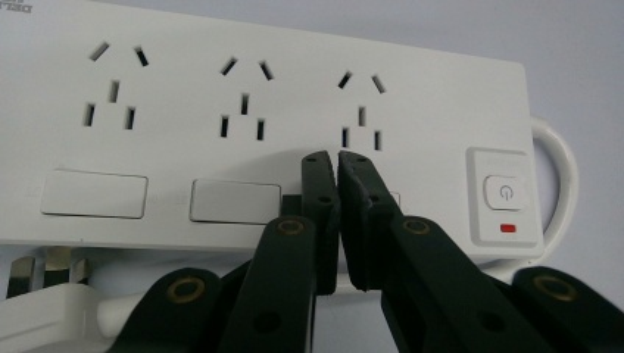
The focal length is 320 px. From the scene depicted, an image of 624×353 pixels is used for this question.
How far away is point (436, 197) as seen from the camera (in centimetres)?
12.1

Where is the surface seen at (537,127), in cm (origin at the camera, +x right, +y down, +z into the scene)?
(10.8, -2.4, 15.2)

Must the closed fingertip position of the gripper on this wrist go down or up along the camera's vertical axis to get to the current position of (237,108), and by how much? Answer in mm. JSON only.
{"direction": "up", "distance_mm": 27}

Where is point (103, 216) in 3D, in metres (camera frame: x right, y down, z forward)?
(-0.066, 0.013, 0.100)

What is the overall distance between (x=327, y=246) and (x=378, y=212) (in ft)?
0.05

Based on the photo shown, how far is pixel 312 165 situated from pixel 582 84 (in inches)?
6.90

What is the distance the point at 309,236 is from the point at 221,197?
4.7 cm

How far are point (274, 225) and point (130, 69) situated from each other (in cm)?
8.1

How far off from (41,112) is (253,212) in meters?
0.08

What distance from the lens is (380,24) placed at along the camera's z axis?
15.8 cm

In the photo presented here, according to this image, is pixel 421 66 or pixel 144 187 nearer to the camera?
pixel 144 187

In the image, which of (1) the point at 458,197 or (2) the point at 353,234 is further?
(1) the point at 458,197

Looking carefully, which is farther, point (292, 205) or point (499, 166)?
point (499, 166)

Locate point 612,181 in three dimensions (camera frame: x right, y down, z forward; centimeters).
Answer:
(15.7, 0.3, 16.6)

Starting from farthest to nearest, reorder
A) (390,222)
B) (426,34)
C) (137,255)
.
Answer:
(426,34), (137,255), (390,222)

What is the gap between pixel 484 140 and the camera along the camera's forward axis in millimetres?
129

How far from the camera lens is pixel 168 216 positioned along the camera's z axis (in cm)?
10.3

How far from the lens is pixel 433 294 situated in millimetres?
54

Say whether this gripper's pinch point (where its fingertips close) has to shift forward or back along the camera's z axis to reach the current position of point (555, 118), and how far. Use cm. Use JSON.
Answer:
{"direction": "forward", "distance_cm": 5.5}

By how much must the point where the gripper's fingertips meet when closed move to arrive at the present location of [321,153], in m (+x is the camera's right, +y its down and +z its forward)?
(-0.006, -0.010, 0.003)

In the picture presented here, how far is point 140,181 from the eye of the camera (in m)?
0.10

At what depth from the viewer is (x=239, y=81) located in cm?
11.6

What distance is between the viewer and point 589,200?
16.1 centimetres

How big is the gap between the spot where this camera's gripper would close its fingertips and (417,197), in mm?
31

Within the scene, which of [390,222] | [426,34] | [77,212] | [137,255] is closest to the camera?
[390,222]

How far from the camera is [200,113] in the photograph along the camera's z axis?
11.2cm

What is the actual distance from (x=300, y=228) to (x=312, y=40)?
83 mm
